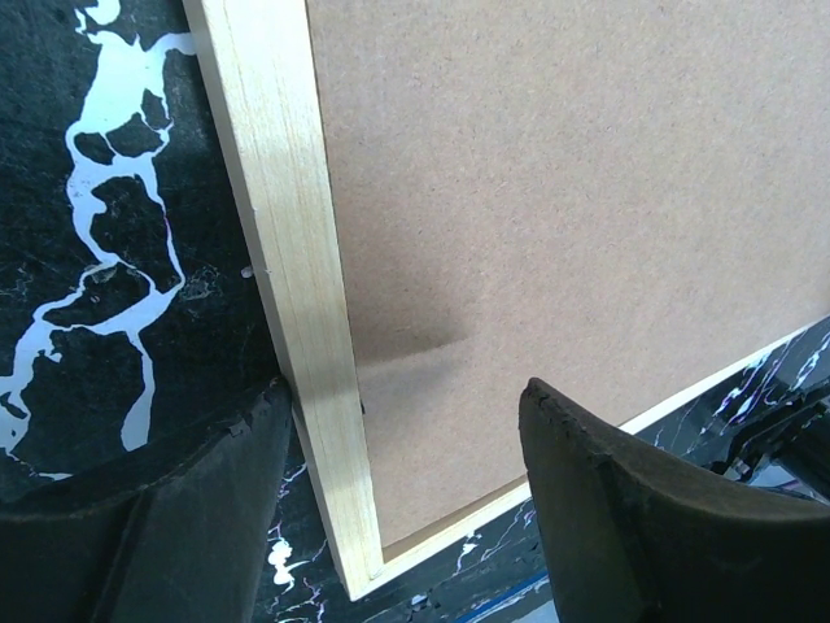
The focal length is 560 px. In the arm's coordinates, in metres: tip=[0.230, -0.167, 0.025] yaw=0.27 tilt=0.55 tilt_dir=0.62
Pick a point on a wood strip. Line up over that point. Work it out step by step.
Wood strip: at (249, 33)
Spot straight below the gripper: (390, 370)
Error right in the picture ≈ -0.023 m
Error up in the picture ≈ 0.086 m
Picture right, in the arm's axes = (cos(yaw), sin(yaw)) = (cos(0.27), sin(0.27)) = (0.964, 0.267)
Picture up, in the arm's axes = (-sin(yaw), cos(yaw)) = (-0.267, 0.964)
Move = error right · picture right + error up · picture up = -0.023 · (0.964, 0.267) + 0.086 · (-0.267, 0.964) = (-0.045, 0.077) m
New position = tip + move = (0.230, -0.167) + (-0.045, 0.077) = (0.185, -0.090) m
Length of the move = √((-0.045)² + 0.077²) = 0.089 m
Lined up to begin with (within 0.02 m)? 0.089 ≥ 0.02, so no
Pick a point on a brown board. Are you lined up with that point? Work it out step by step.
Brown board: at (632, 174)
Spot straight below the gripper: (390, 370)
Error right in the picture ≈ 0.078 m
Error up in the picture ≈ 0.040 m
Picture right, in the arm's axes = (cos(yaw), sin(yaw)) = (cos(0.27), sin(0.27)) = (0.964, 0.267)
Picture up, in the arm's axes = (-sin(yaw), cos(yaw)) = (-0.267, 0.964)
Move = error right · picture right + error up · picture up = 0.078 · (0.964, 0.267) + 0.040 · (-0.267, 0.964) = (0.065, 0.059) m
New position = tip + move = (0.230, -0.167) + (0.065, 0.059) = (0.295, -0.108) m
Length of the move = √(0.065² + 0.059²) = 0.088 m
Lined up (within 0.02 m)? 0.088 ≥ 0.02, so no
